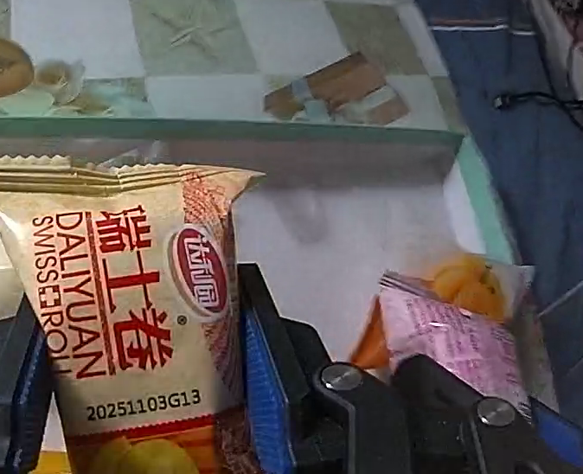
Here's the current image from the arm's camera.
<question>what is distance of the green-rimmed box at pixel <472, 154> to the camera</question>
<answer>0.293m</answer>
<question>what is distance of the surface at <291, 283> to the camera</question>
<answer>0.244m</answer>
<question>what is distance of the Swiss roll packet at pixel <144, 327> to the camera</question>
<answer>0.096m</answer>
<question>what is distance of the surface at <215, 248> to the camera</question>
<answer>0.105m</answer>
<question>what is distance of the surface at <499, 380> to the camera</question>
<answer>0.165m</answer>
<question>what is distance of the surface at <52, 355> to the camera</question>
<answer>0.090m</answer>
